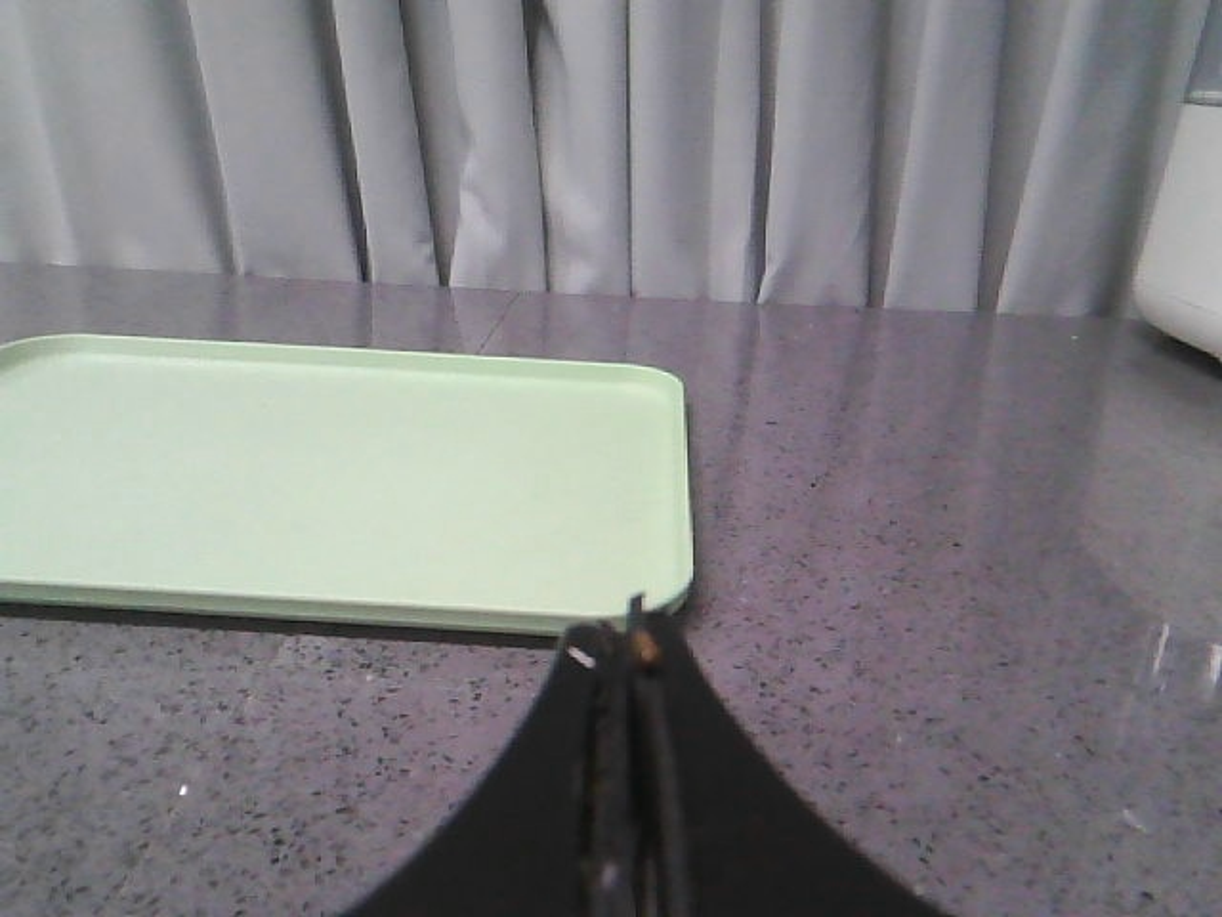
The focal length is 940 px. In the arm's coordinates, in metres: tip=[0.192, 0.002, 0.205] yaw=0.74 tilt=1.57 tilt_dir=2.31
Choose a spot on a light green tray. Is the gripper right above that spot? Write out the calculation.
Light green tray: at (184, 476)
Going straight down, the gripper lands: below the image
Error right in the image: about -0.184 m
Error up in the image: about 0.273 m
Image right, in the arm's axes = (cos(yaw), sin(yaw)) = (cos(0.74), sin(0.74)) = (0.738, 0.674)
Image up, in the arm's axes = (-sin(yaw), cos(yaw)) = (-0.674, 0.738)
Move = error right * image right + error up * image up = -0.184 * (0.738, 0.674) + 0.273 * (-0.674, 0.738) = (-0.320, 0.077) m
Goal = tip + move = (0.192, 0.002) + (-0.320, 0.077) = (-0.128, 0.079) m
Distance to move = sqrt((-0.320)^2 + 0.077^2) = 0.329 m
Lined up (within 0.02 m)? 0.329 >= 0.02, so no
